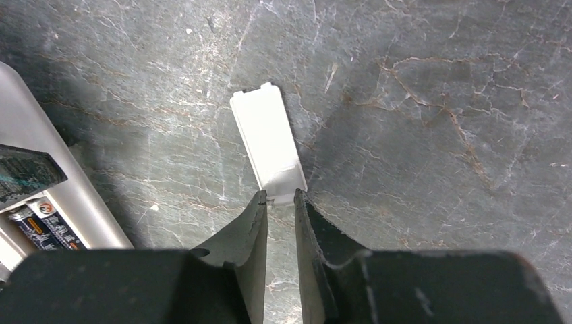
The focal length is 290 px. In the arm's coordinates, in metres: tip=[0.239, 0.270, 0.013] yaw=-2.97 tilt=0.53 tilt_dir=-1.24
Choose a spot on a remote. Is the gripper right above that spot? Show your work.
Remote: at (74, 183)
Going straight down, the gripper lands at: (282, 194)
Offset right in the image ≈ -0.100 m
Offset up in the image ≈ 0.011 m
Image right, in the arm's axes = (cos(yaw), sin(yaw)) = (cos(-2.97), sin(-2.97)) = (-0.985, -0.171)
Image up, in the arm's axes = (-sin(yaw), cos(yaw)) = (0.171, -0.985)
Move = offset right × image right + offset up × image up = -0.100 × (-0.985, -0.171) + 0.011 × (0.171, -0.985) = (0.100, 0.006) m
Goal = tip + move = (0.239, 0.270) + (0.100, 0.006) = (0.339, 0.276) m
Distance to move = √(0.100² + 0.006²) = 0.100 m
Lined up (within 0.02 m)? 0.100 ≥ 0.02, so no
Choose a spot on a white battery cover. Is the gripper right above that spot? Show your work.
White battery cover: at (268, 144)
Going straight down, the gripper lands at: (282, 194)
Offset right in the image ≈ -0.005 m
Offset up in the image ≈ 0.027 m
Image right, in the arm's axes = (cos(yaw), sin(yaw)) = (cos(-2.97), sin(-2.97)) = (-0.985, -0.171)
Image up, in the arm's axes = (-sin(yaw), cos(yaw)) = (0.171, -0.985)
Move = offset right × image right + offset up × image up = -0.005 × (-0.985, -0.171) + 0.027 × (0.171, -0.985) = (0.010, -0.026) m
Goal = tip + move = (0.239, 0.270) + (0.010, -0.026) = (0.249, 0.244) m
Distance to move = √(0.010² + (-0.026)²) = 0.028 m
Lined up (within 0.02 m)? 0.028 ≥ 0.02, so no
